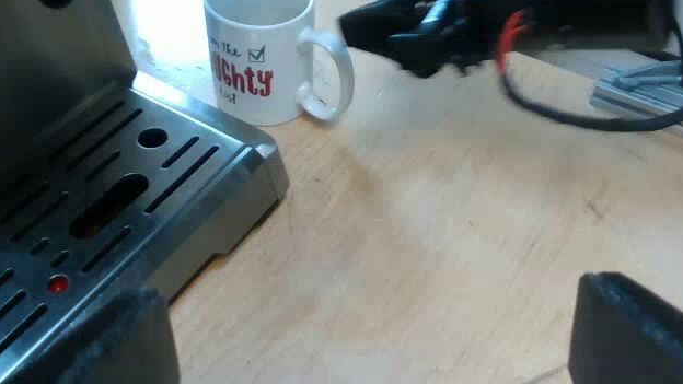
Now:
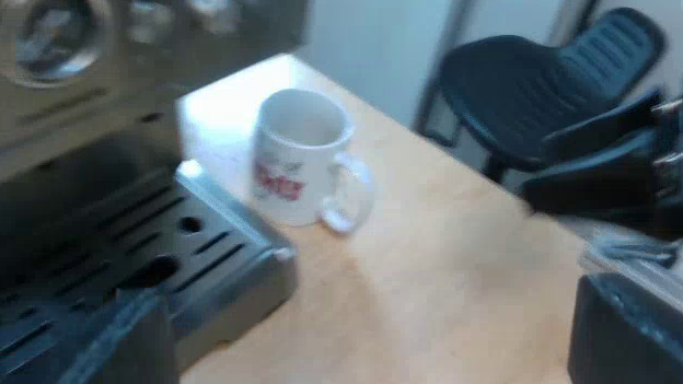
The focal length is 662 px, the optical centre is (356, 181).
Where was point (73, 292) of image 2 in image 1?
[34, 231]
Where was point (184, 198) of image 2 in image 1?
[142, 110]
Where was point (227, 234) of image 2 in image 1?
[197, 139]
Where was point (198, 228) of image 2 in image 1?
[163, 138]
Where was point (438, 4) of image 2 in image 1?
out of view
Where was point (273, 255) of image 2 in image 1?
[254, 151]
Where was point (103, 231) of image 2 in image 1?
[56, 161]
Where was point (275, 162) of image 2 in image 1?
[237, 53]
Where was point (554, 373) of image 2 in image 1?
[584, 220]
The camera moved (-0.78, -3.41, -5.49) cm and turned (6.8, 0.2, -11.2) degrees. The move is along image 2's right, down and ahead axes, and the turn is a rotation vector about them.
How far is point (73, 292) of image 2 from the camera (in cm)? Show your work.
Same point in image 1: (34, 231)
Lens distortion: small
Without the rotation = (34, 231) rotated by (-6.8, -0.2, 11.2) degrees = (16, 246)
Parallax in x = 16 - 73 = -57 px
Pixels from centre = 16 - 356 = -340 px
Depth = (focal length * move right - pixels from centre * move ahead) / parallax = (662 * (-0.78) - (-340) * (-5.49)) / (-57) = (-516.36 - 1866.6) / (-57) = -2382.96 / (-57) = 41.8 cm
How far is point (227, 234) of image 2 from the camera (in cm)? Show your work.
Same point in image 1: (197, 139)
Lens distortion: small
Without the rotation = (197, 139) rotated by (-6.8, -0.2, 11.2) degrees = (199, 187)
Parallax in y = 187 - 234 = -47 px
Pixels from centre = 187 - 181 = 6 px
Depth = (focal length * move down - pixels from centre * move ahead) / parallax = (662 * (-3.41) - 6 * (-5.49)) / (-47) = (-2257.42 - (-32.94)) / (-47) = -2224.48 / (-47) = 47.3 cm
